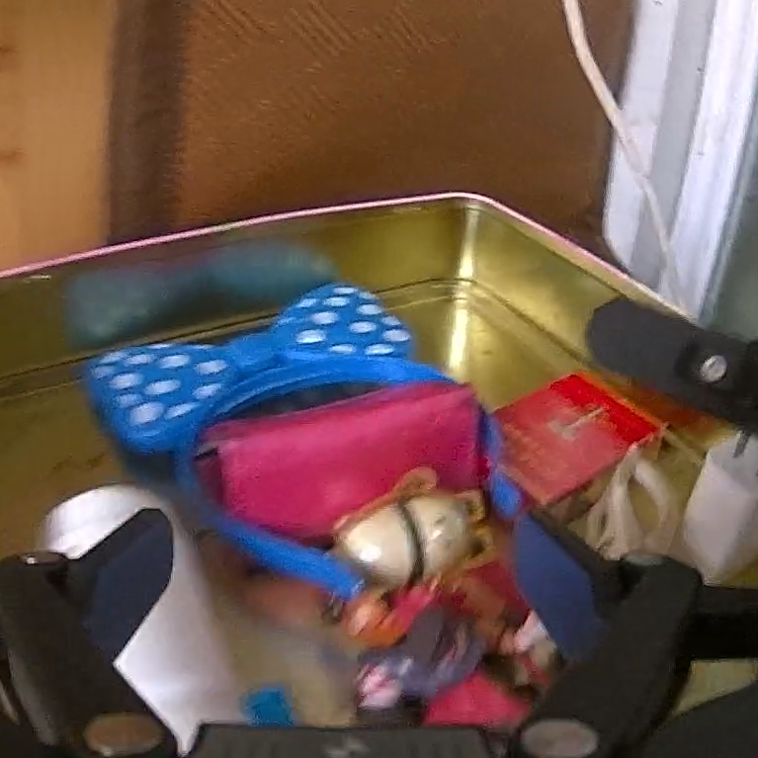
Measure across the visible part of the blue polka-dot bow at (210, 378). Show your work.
True span ≈ 15.6 cm
Endpoints: (99, 413), (399, 321)
Span in the image = √((399 - 99)² + (413 - 321)²) = 314 px
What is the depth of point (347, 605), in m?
0.231
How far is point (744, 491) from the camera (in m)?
0.235
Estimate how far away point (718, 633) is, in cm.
8.6
